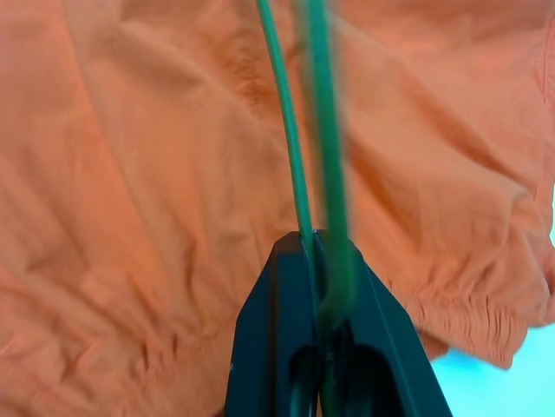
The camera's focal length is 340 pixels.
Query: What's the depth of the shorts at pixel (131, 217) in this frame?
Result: roughly 132 millimeters
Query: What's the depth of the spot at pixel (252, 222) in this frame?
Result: roughly 138 millimeters
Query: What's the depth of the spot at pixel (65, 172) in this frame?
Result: roughly 131 millimeters
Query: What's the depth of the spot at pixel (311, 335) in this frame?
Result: roughly 60 millimeters
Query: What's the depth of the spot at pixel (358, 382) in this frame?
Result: roughly 61 millimeters
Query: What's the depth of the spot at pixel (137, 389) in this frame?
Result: roughly 123 millimeters
